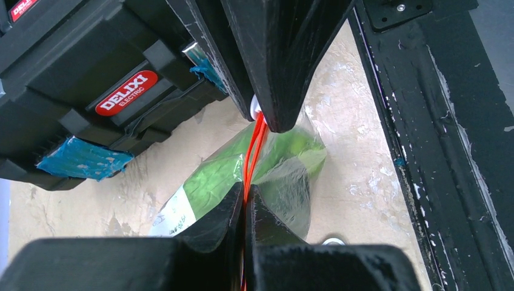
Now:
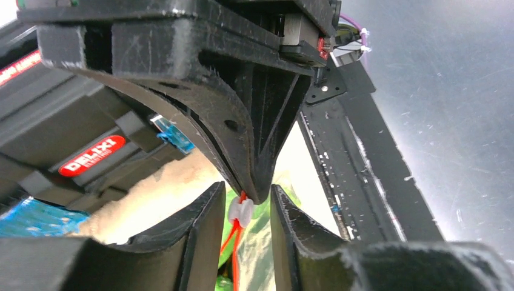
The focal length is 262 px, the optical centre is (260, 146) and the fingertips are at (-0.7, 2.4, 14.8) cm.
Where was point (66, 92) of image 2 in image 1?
[85, 17]
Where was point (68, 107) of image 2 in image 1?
[89, 34]
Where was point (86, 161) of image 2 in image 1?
[121, 100]
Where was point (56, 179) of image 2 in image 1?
[93, 119]
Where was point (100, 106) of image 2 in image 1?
[122, 34]
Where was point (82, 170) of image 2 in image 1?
[118, 110]
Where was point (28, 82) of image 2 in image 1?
[47, 8]
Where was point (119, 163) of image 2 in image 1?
[154, 103]
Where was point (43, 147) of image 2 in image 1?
[73, 83]
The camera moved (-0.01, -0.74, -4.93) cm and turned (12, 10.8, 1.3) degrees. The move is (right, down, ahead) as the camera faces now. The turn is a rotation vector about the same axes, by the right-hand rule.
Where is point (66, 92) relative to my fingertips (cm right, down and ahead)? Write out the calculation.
In image 1: (85, 17)
Lens distortion: small
Corrected for the turn = (85, 17) rotated by (-12, -10.8, -1.3) degrees = (19, 70)
Shift in x = 19 - 66 = -47 px
Pixels from centre = 19 - 260 = -241 px
Depth = (focal length · move right - pixels from centre · move ahead) / shift = (262 · (-0.01) - (-241) · (-4.93)) / (-47) = (-2.62 - 1188.13) / (-47) = -1190.75 / (-47) = 25.3 cm
Right of the camera ≈ -19.0 cm
Down from the camera ≈ -5.3 cm
From the fingertips = (right, down, depth) - fingertips = (-19.0, -5.3, 25.3) - (-0.7, 2.4, 14.8) = (-18.3, -7.7, 10.5) cm
If I closed now, would that point be between the fingertips? no
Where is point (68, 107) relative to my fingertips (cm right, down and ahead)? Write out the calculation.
In image 1: (89, 34)
Lens distortion: small
Corrected for the turn = (89, 34) rotated by (-12, -10.8, -1.3) degrees = (21, 87)
Shift in x = 21 - 68 = -47 px
Pixels from centre = 21 - 260 = -239 px
Depth = (focal length · move right - pixels from centre · move ahead) / shift = (262 · (-0.01) - (-239) · (-4.93)) / (-47) = (-2.62 - 1178.27) / (-47) = -1180.89 / (-47) = 25.1 cm
Right of the camera ≈ -18.6 cm
Down from the camera ≈ -3.8 cm
From the fingertips = (right, down, depth) - fingertips = (-18.6, -3.8, 25.1) - (-0.7, 2.4, 14.8) = (-17.9, -6.2, 10.3) cm
If I closed now, would that point be between the fingertips? no
